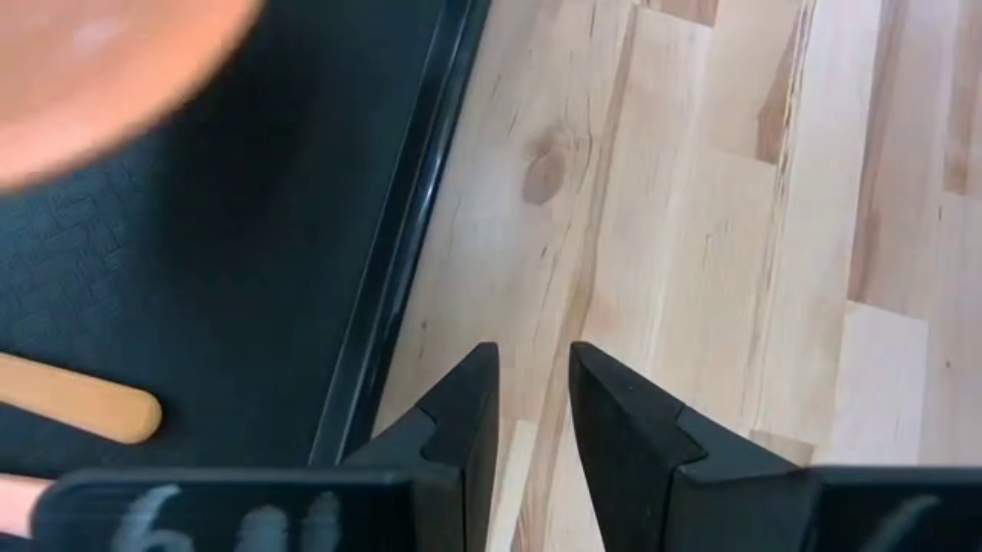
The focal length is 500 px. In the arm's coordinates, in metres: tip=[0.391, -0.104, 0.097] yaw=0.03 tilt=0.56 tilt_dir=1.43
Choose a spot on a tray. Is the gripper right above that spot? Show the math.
Tray: pixel (209, 258)
Where the gripper would land: (495, 375)
Offset right in the picture ~ -0.117 m
Offset up in the picture ~ 0.047 m
Picture right, in the arm's axes = (cos(yaw), sin(yaw)) = (cos(0.03), sin(0.03)) = (1.000, 0.030)
Picture up, in the arm's axes = (-sin(yaw), cos(yaw)) = (-0.030, 1.000)
Move = offset right * picture right + offset up * picture up = -0.117 * (1.000, 0.030) + 0.047 * (-0.030, 1.000) = (-0.118, 0.043) m
Goal = tip + move = (0.391, -0.104) + (-0.118, 0.043) = (0.273, -0.061) m
Distance to move = sqrt((-0.118)**2 + 0.043**2) = 0.126 m
Lined up (within 0.02 m)? 0.126 >= 0.02, so no
